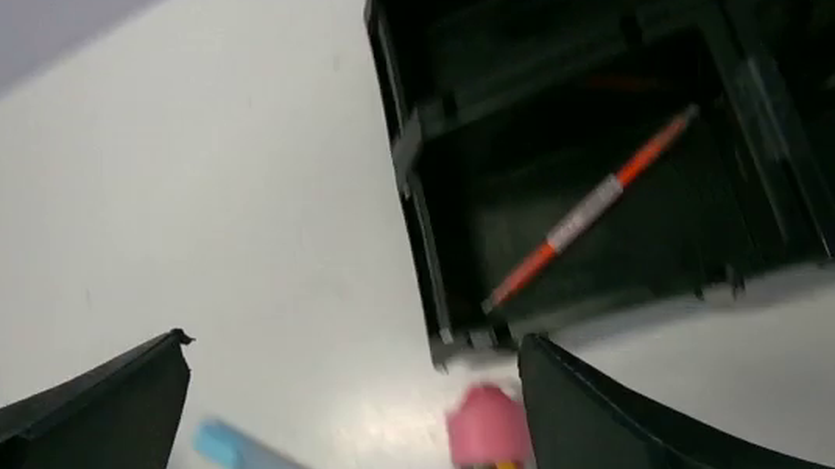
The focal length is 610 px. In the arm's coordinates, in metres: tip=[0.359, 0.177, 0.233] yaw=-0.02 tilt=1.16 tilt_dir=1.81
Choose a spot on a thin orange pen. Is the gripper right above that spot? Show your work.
Thin orange pen: pixel (613, 186)
Where the gripper would land: (565, 383)
Gap right in the image ≈ 0.034 m
Gap up in the image ≈ 0.104 m
Image right, in the arm's axes = (cos(yaw), sin(yaw)) = (cos(-0.02), sin(-0.02)) = (1.000, -0.020)
Image up, in the arm's axes = (-sin(yaw), cos(yaw)) = (0.020, 1.000)
Move = gap right * image right + gap up * image up = 0.034 * (1.000, -0.020) + 0.104 * (0.020, 1.000) = (0.036, 0.103) m
Goal = tip + move = (0.359, 0.177) + (0.036, 0.103) = (0.395, 0.280) m
Length of the move = sqrt(0.036^2 + 0.103^2) = 0.109 m
Lined up (within 0.02 m)? 0.109 >= 0.02, so no
